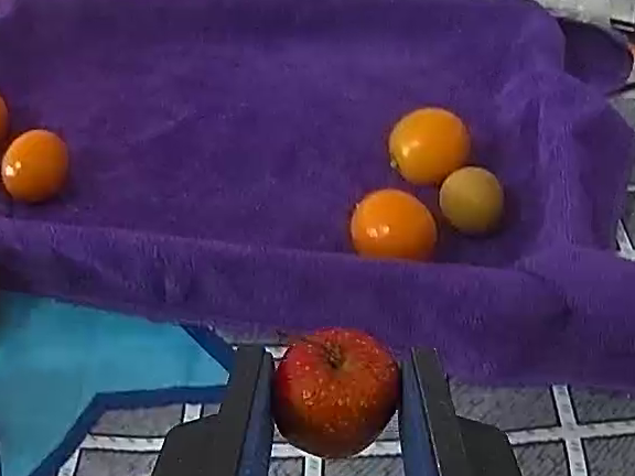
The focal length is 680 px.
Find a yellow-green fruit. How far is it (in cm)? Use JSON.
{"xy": [473, 203], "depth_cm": 26.4}
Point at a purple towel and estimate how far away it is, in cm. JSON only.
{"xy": [222, 123], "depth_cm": 34.0}
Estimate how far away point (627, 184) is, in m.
0.272
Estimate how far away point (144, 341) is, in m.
0.249
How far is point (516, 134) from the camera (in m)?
0.313
